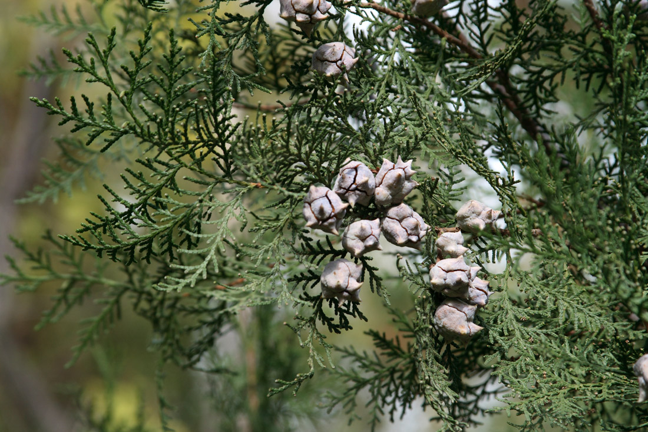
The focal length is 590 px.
* **grip width for the immature cone located at (455, 320):** 1.5cm.
